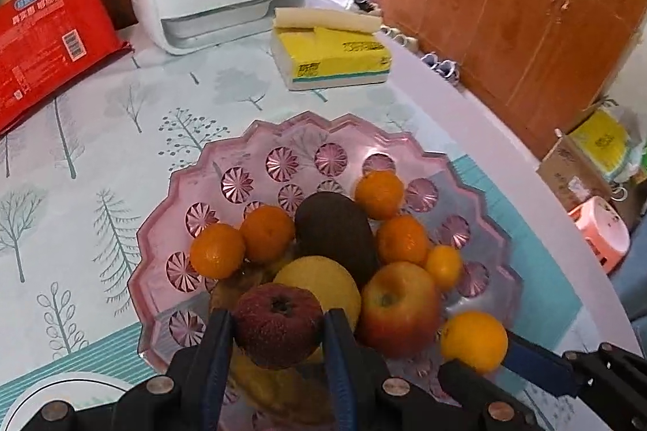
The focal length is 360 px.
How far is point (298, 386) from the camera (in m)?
0.193
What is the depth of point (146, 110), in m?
0.392
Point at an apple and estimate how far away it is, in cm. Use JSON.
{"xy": [400, 306], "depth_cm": 21.5}
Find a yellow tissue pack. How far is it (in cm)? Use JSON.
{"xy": [320, 56], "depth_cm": 37.5}
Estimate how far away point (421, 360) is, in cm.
23.1
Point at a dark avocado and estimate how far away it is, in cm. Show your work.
Pixel: (333, 228)
Opposite edges: (297, 211), (377, 255)
Size in the image = √((377 − 297)² + (255 − 211)²) = 91 px
Actual size ≈ 6.9 cm
Depth = focal length × actual size ÷ size in the image = 360 × 6.9 ÷ 91 = 27.3 cm
